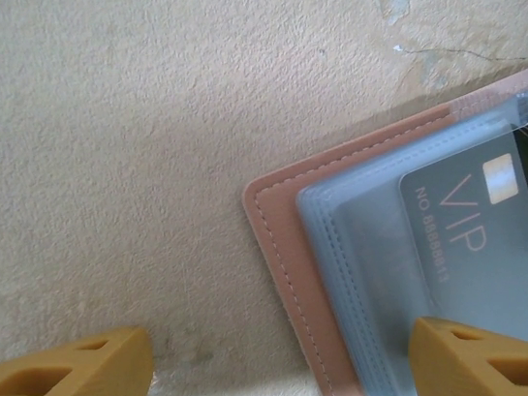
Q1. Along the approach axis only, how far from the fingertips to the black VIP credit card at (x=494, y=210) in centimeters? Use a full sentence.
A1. Measured along the approach axis, the fingertips are short of the black VIP credit card at (x=494, y=210) by 1.8 cm.

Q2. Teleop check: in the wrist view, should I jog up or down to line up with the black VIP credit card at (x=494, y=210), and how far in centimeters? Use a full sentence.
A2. To bring the jaws onto the black VIP credit card at (x=494, y=210) vertically in the wrist view, the gripper should travel 2.6 cm up.

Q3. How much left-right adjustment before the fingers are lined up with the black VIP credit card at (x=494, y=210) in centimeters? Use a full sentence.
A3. The horizontal offset in the image from the tool tip to the black VIP credit card at (x=494, y=210) is 5.7 cm right.

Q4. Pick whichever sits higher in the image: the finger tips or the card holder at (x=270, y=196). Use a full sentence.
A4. The card holder at (x=270, y=196) is higher in the image.

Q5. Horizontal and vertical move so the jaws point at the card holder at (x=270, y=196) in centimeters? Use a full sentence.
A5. You point straight at the card holder at (x=270, y=196) after moving 0.1 cm left and 3.1 cm up.

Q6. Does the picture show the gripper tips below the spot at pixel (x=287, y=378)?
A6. No.

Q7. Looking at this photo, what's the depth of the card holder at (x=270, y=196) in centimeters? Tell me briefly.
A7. The depth of the card holder at (x=270, y=196) is 9.4 cm.

